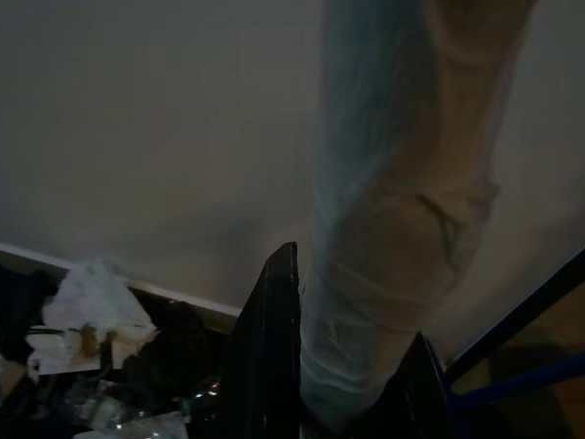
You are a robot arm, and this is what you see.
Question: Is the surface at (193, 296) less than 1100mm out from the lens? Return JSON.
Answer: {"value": true}

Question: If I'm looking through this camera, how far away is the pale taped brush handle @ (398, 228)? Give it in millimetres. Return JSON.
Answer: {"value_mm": 57}

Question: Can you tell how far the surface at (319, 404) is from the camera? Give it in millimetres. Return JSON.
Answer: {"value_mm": 65}

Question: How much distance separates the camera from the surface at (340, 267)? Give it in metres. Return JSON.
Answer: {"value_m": 0.060}

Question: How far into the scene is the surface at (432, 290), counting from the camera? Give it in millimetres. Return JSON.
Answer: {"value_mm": 61}

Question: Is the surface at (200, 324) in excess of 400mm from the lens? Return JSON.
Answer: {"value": true}

